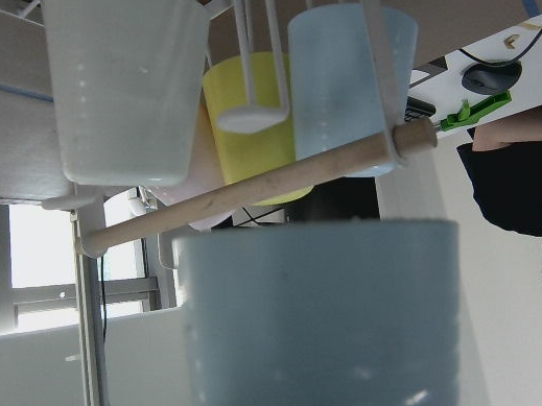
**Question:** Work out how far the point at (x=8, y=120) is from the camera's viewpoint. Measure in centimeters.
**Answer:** About 51 centimeters.

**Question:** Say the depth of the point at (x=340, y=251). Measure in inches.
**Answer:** About 3 inches.

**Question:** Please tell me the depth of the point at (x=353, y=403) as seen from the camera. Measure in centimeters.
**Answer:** About 7 centimeters.

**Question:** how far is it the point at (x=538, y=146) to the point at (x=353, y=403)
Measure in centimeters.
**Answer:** About 139 centimeters.

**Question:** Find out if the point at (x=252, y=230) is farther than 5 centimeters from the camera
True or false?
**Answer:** True.

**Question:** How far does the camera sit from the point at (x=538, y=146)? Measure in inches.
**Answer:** About 50 inches.

